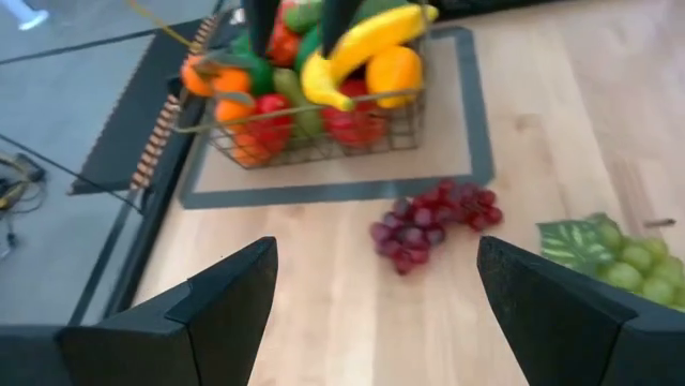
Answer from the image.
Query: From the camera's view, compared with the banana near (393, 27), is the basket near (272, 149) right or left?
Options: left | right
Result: left
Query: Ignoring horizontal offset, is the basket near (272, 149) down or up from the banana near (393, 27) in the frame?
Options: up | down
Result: down
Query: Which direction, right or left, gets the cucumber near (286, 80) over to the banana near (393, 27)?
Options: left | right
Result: right
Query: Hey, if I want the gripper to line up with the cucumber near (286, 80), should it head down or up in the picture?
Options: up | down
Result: up
